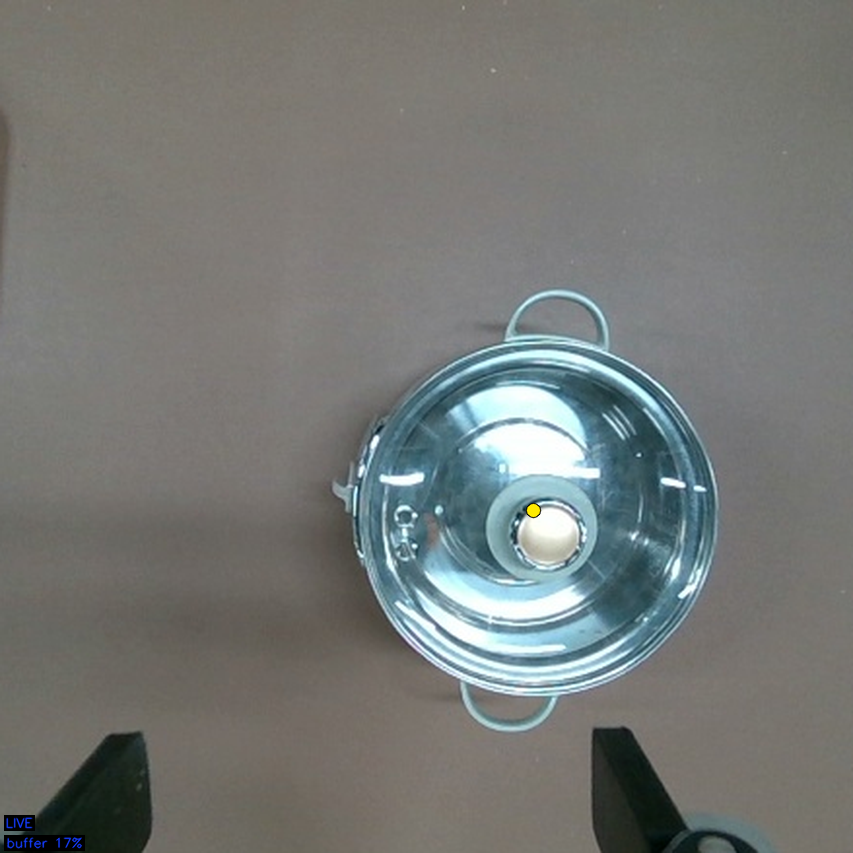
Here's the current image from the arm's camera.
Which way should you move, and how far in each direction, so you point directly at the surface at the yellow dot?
3.2in right, 0.1in up.
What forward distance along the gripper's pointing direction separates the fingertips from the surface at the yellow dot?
11.2in.
